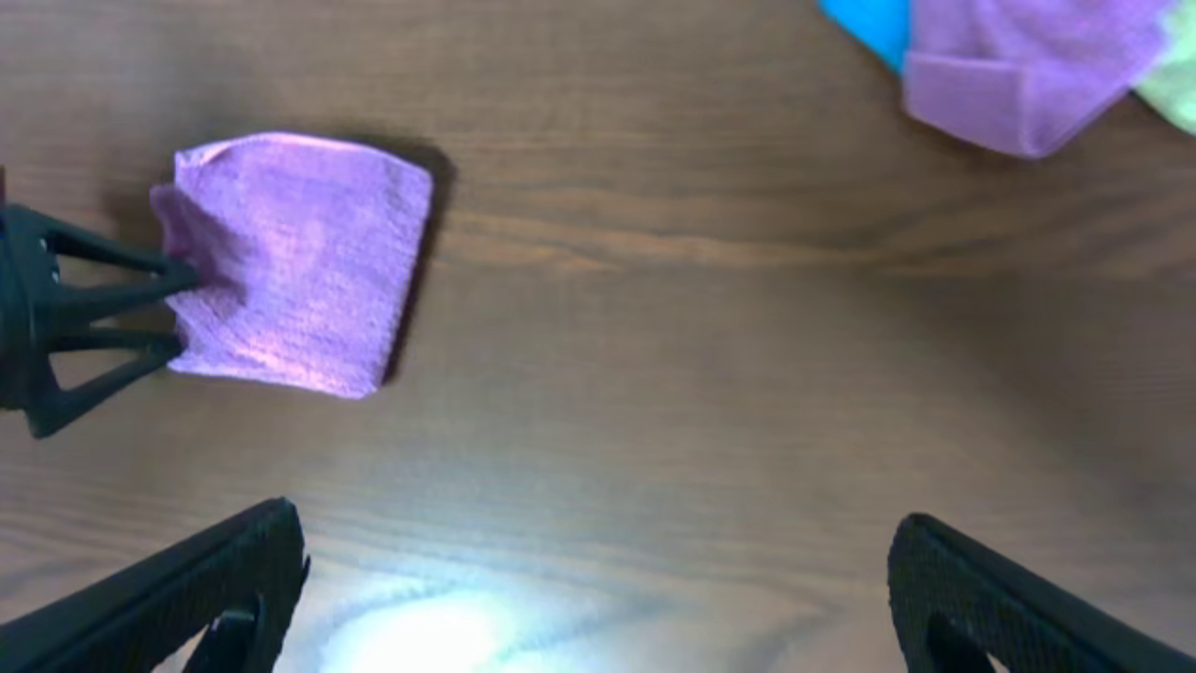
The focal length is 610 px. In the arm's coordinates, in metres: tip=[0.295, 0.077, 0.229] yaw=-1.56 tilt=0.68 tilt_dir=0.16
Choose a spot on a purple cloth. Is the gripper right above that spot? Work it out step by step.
Purple cloth: at (292, 212)
Going straight down, the gripper lands at: (648, 508)
Error right in the picture ≈ -0.198 m
Error up in the picture ≈ 0.161 m
Picture right, in the arm's axes = (cos(yaw), sin(yaw)) = (cos(-1.56), sin(-1.56)) = (0.011, -1.000)
Picture up, in the arm's axes = (-sin(yaw), cos(yaw)) = (1.000, 0.011)
Move = error right * picture right + error up * picture up = -0.198 * (0.011, -1.000) + 0.161 * (1.000, 0.011) = (0.159, 0.200) m
New position = tip + move = (0.295, 0.077) + (0.159, 0.200) = (0.454, 0.277) m
Distance to move = sqrt(0.159^2 + 0.200^2) = 0.256 m
Lined up (within 0.02 m)? 0.256 >= 0.02, so no
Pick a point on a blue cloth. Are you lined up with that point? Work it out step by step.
Blue cloth: at (886, 28)
Going straight down, the gripper lands at: (648, 508)
Error right in the picture ≈ 0.146 m
Error up in the picture ≈ 0.277 m
Picture right, in the arm's axes = (cos(yaw), sin(yaw)) = (cos(-1.56), sin(-1.56)) = (0.011, -1.000)
Picture up, in the arm's axes = (-sin(yaw), cos(yaw)) = (1.000, 0.011)
Move = error right * picture right + error up * picture up = 0.146 * (0.011, -1.000) + 0.277 * (1.000, 0.011) = (0.279, -0.143) m
New position = tip + move = (0.295, 0.077) + (0.279, -0.143) = (0.574, -0.066) m
Distance to move = sqrt(0.279^2 + (-0.143)^2) = 0.314 m
Lined up (within 0.02 m)? 0.314 >= 0.02, so no
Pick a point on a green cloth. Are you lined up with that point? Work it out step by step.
Green cloth: at (1165, 86)
Going straight down, the gripper lands at: (648, 508)
Error right in the picture ≈ 0.274 m
Error up in the picture ≈ 0.217 m
Picture right, in the arm's axes = (cos(yaw), sin(yaw)) = (cos(-1.56), sin(-1.56)) = (0.011, -1.000)
Picture up, in the arm's axes = (-sin(yaw), cos(yaw)) = (1.000, 0.011)
Move = error right * picture right + error up * picture up = 0.274 * (0.011, -1.000) + 0.217 * (1.000, 0.011) = (0.220, -0.272) m
New position = tip + move = (0.295, 0.077) + (0.220, -0.272) = (0.515, -0.195) m
Distance to move = sqrt(0.220^2 + (-0.272)^2) = 0.350 m
Lined up (within 0.02 m)? 0.350 >= 0.02, so no
